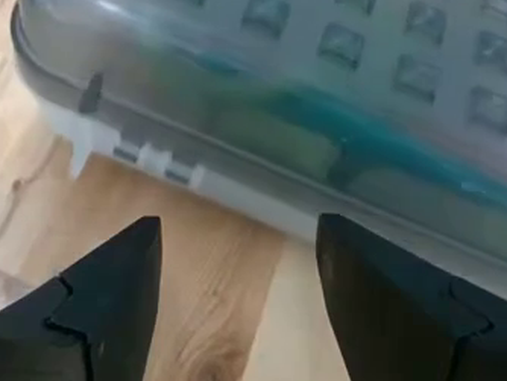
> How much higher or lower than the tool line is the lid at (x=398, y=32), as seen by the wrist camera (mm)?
Up by 44 millimeters.
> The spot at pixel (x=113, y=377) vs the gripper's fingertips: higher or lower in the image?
Lower.
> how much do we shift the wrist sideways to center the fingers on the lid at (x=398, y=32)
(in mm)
Right by 32 millimeters.
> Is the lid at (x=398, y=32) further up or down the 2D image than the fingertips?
Up.
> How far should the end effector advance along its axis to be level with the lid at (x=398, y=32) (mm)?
Approx. 10 millimeters.
